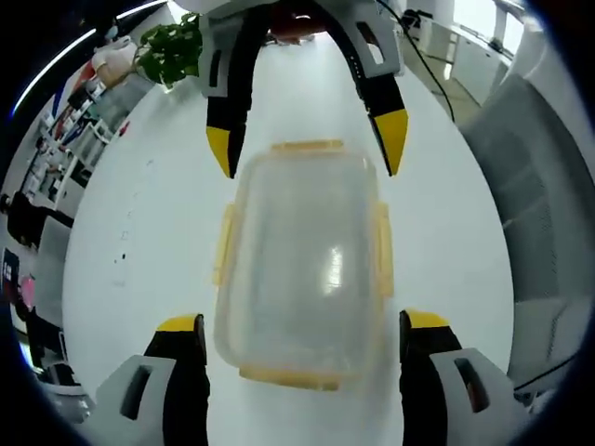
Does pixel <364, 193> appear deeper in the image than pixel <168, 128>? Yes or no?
No

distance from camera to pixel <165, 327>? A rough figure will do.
About 3 in

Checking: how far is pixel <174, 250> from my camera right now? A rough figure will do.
About 9 in

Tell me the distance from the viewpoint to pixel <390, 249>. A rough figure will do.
About 7 in

